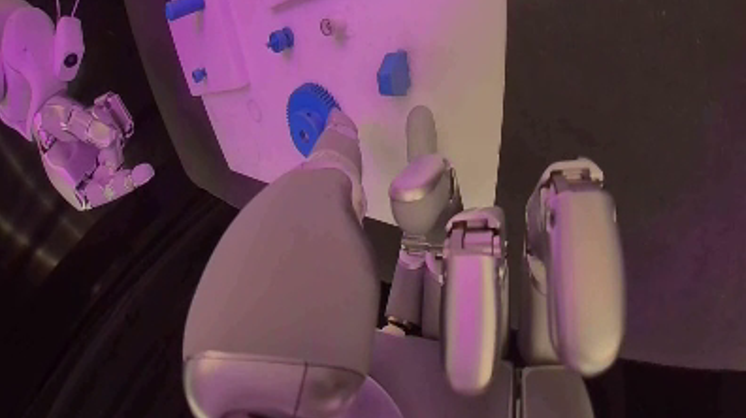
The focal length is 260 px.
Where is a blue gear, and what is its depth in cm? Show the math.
Location: (308, 110)
Opposite edges: (292, 136), (323, 89)
Size in the image = sqrt((323 - 292)^2 + (136 - 89)^2) = 56 px
True size ≈ 4.4 cm
Depth = focal length * true size / size in the image = 260 * 4.4 / 56 = 20.4 cm
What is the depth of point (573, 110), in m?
0.11
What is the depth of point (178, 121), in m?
0.43
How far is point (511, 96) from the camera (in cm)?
12.8
